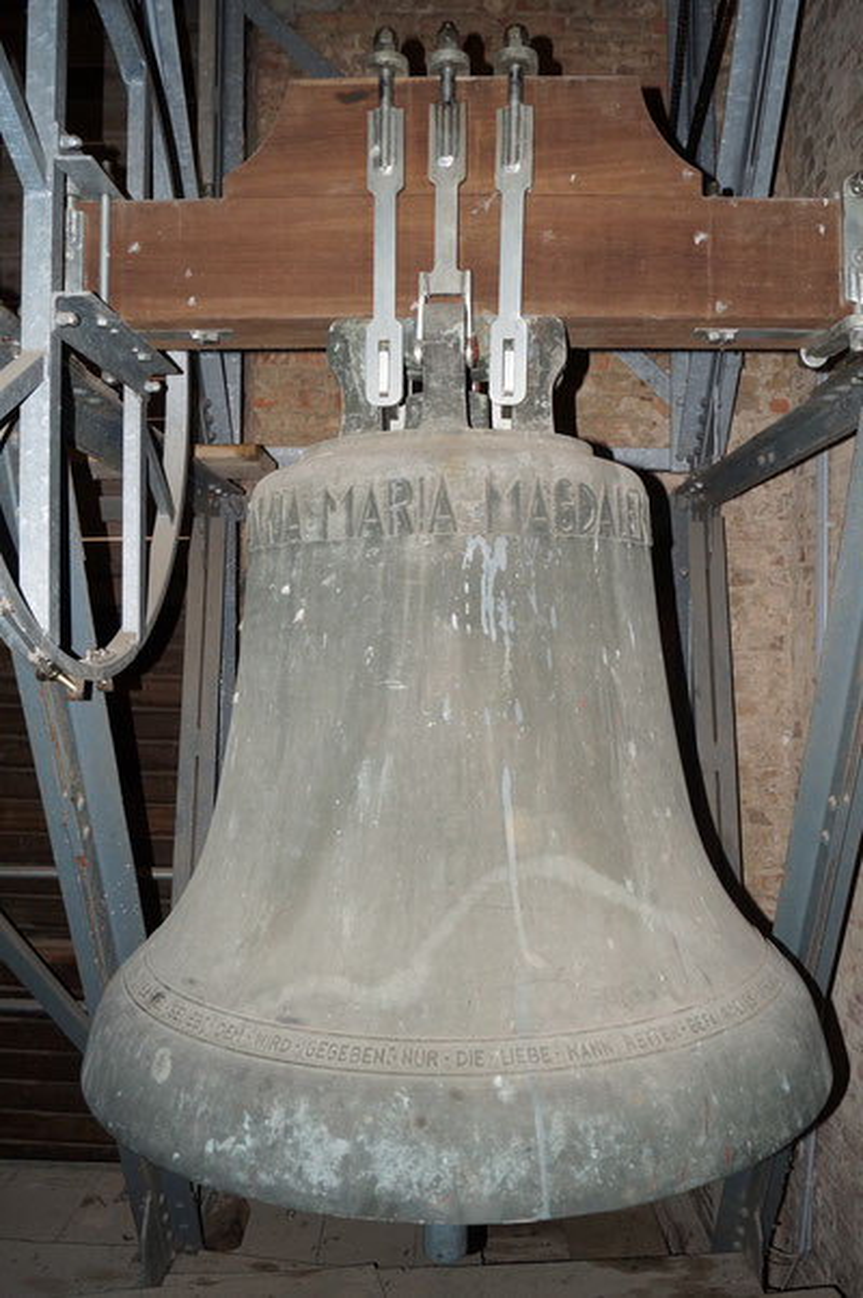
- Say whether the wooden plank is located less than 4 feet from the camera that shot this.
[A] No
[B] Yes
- A
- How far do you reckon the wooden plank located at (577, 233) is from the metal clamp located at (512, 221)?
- 0.5 feet.
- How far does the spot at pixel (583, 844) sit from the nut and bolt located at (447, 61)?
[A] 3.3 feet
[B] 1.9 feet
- A
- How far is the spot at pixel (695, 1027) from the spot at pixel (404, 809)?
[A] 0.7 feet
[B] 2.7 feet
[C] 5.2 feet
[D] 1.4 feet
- D
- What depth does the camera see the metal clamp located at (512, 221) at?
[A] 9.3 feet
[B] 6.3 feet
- B
